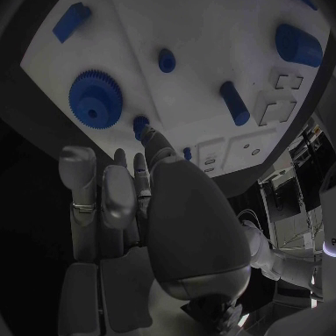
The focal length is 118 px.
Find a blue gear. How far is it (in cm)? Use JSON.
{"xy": [95, 98], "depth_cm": 9.5}
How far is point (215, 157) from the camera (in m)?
0.231
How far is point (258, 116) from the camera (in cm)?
12.9
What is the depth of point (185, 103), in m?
0.120
